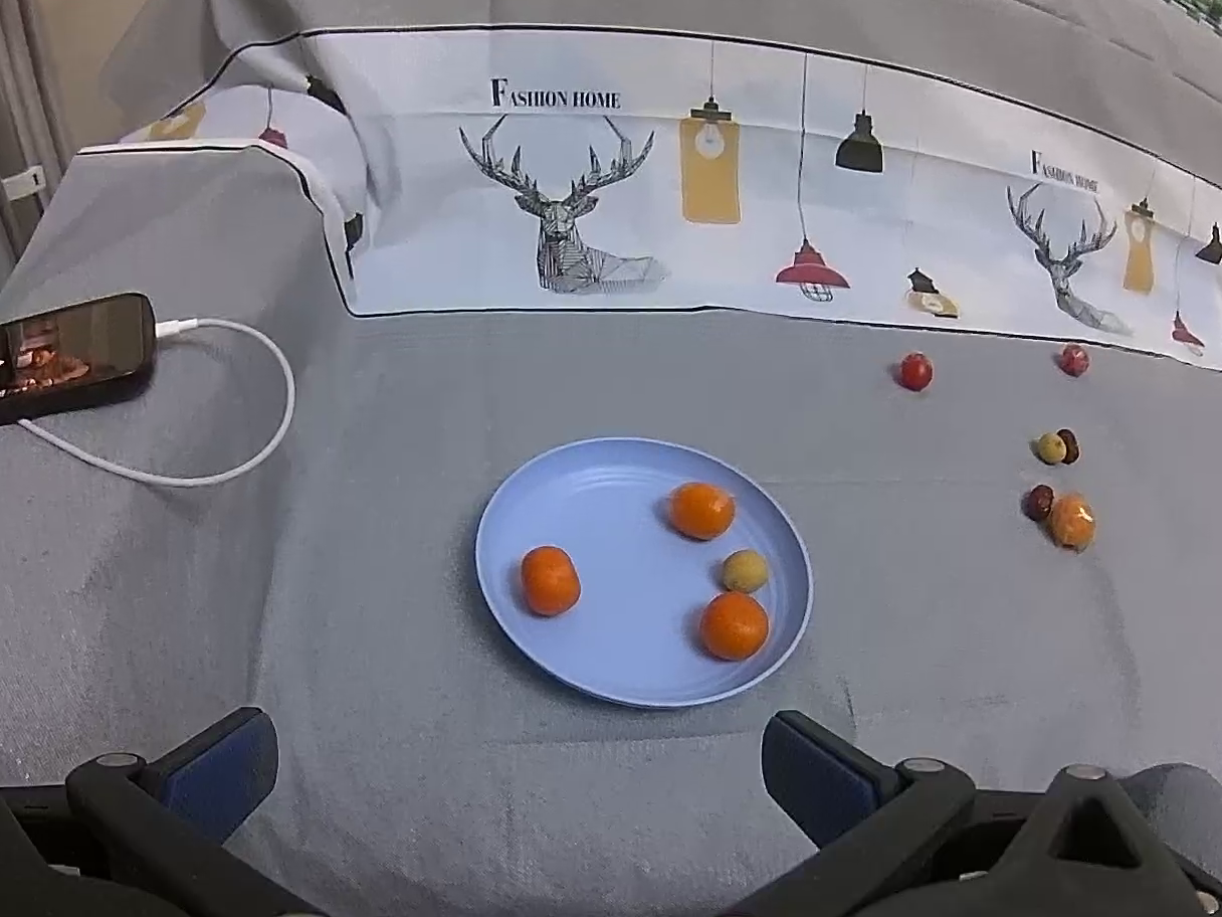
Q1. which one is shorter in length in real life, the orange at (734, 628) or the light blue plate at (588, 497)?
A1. orange

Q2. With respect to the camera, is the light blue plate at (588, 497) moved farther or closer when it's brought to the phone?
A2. closer

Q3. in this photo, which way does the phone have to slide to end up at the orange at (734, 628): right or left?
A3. right

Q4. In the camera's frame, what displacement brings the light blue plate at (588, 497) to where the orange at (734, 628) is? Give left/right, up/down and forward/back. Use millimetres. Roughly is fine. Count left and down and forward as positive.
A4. (-72, 74, -85)

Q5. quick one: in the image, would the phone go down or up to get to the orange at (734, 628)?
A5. down

